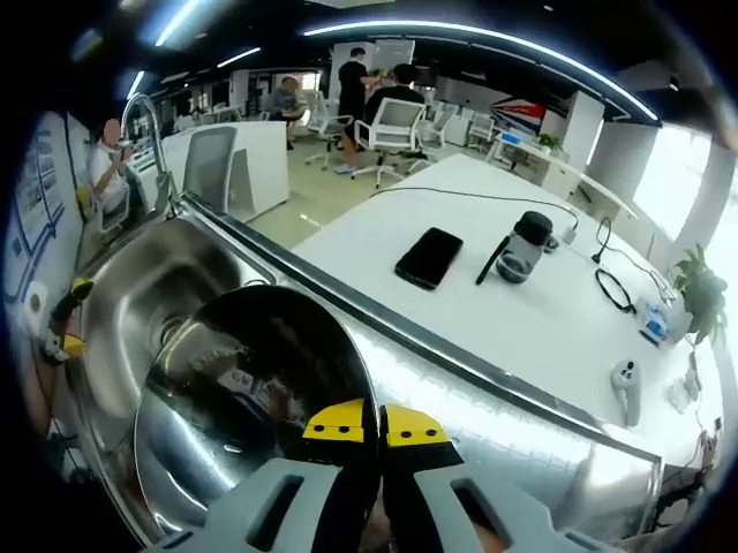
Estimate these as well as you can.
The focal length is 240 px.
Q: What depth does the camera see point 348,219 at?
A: 0.489 metres.
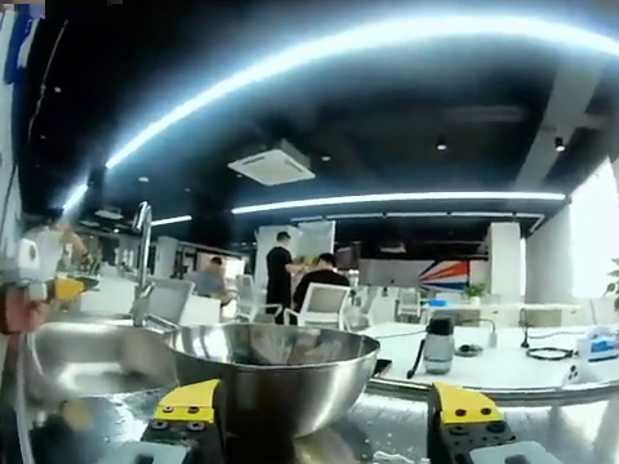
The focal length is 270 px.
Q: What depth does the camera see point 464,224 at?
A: 5.067 metres.
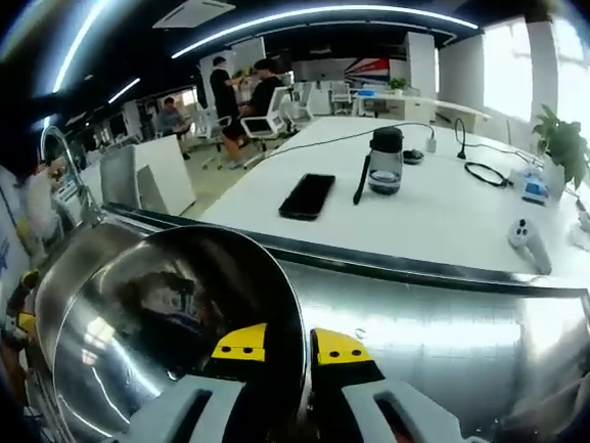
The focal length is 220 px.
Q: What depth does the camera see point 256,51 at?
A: 3.183 metres.
